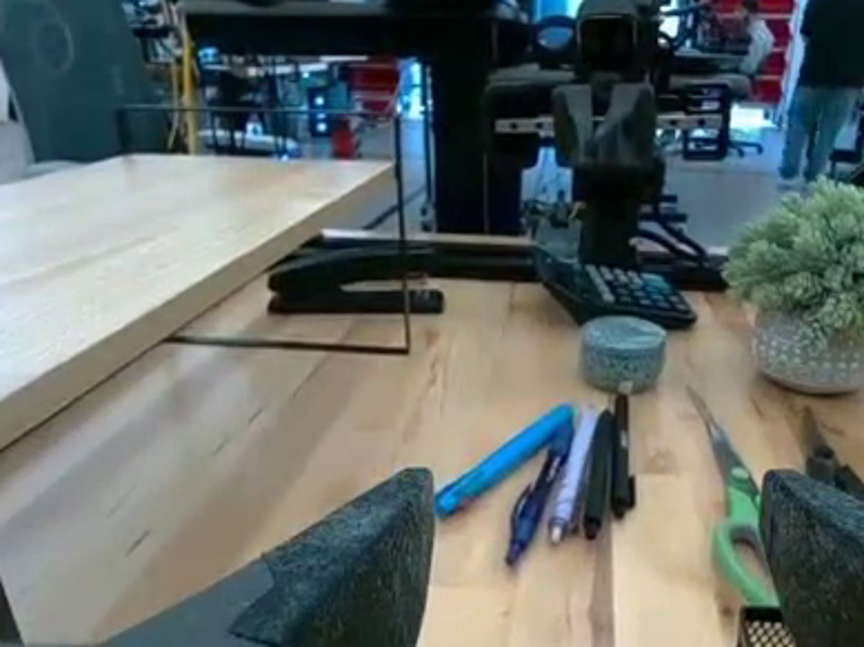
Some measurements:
Input: Is the blue pen @ <485, 474> to the gripper's left or to its right?
Output: Left.
Input: If we only count the gripper's forward direction, how far is the blue pen @ <485, 474> from the fingertips?
Output: 261 mm.
